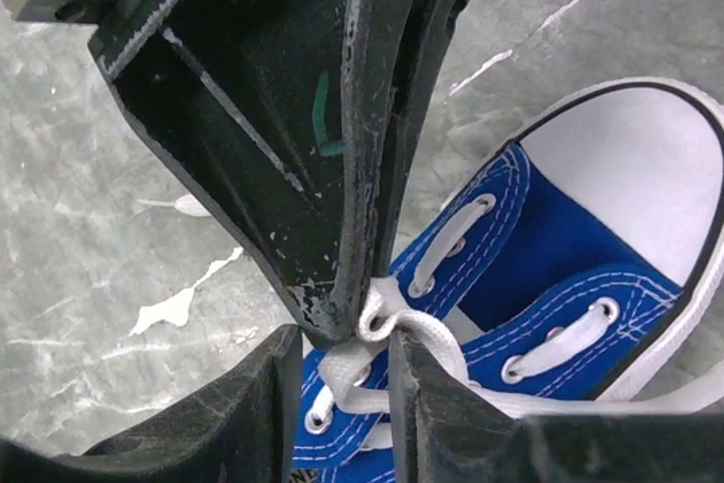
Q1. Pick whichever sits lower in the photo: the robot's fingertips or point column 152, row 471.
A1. Point column 152, row 471.

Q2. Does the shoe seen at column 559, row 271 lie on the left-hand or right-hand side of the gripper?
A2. Right.

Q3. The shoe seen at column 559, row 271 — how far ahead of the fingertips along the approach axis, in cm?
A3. Approximately 3.3 centimetres.

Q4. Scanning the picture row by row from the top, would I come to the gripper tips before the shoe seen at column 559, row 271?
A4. No.

